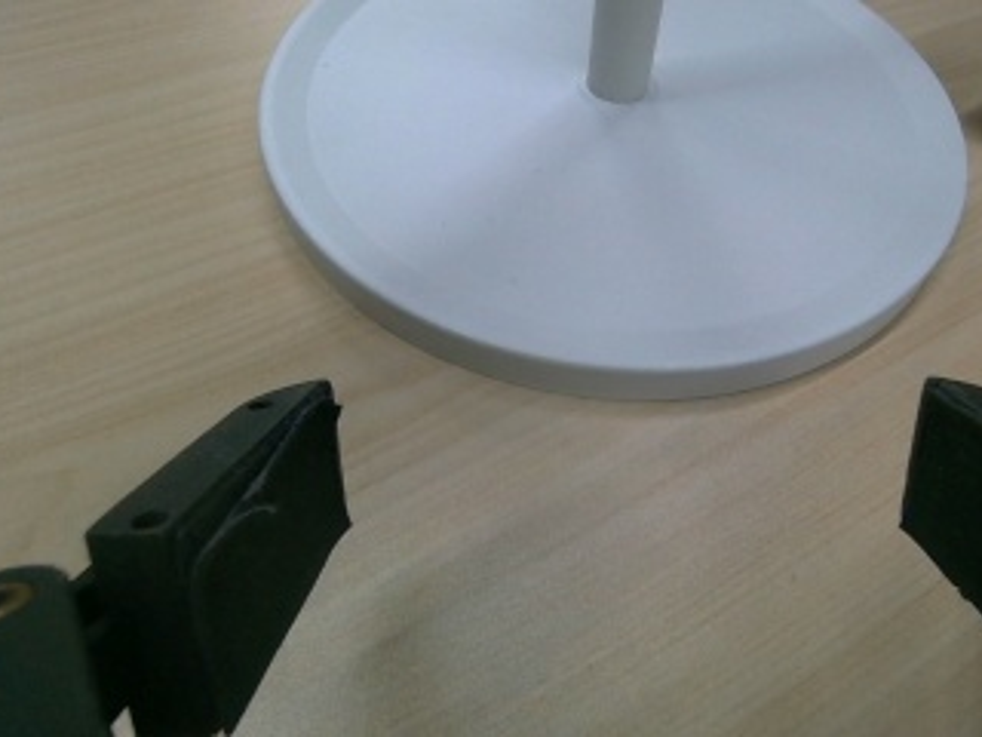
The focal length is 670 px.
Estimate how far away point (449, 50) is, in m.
0.202
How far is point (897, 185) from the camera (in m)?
0.183
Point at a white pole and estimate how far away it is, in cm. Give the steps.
Location: (624, 41)
Edges: (594, 47), (651, 53)
Size in the image = √((651 − 594)² + (53 − 47)²) = 57 px
Real size ≈ 1.6 cm
Depth = focal length × real size / size in the image = 670 × 1.6 / 57 = 18.8 cm
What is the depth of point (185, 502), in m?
0.062
